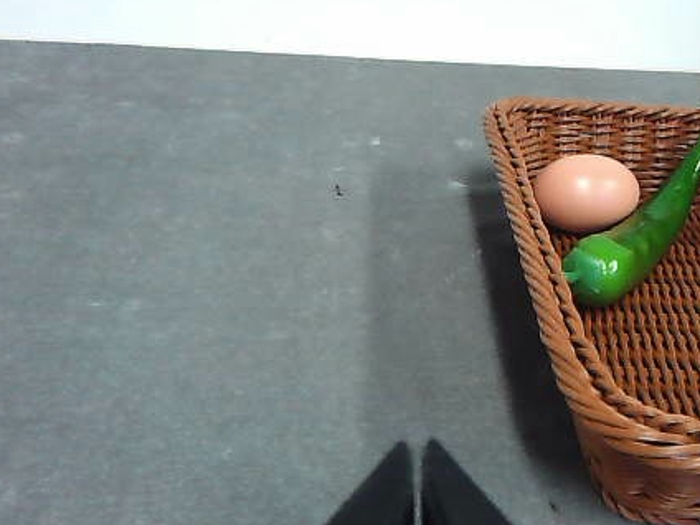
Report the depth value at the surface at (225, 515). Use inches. ~10.3in
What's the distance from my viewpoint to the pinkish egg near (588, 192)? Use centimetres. ~39.7cm
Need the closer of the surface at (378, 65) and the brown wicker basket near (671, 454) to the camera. the brown wicker basket near (671, 454)
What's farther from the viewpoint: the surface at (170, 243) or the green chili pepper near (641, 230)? the surface at (170, 243)
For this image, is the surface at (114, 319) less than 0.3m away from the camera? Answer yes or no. no
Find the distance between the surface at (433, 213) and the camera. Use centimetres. ~45.9cm
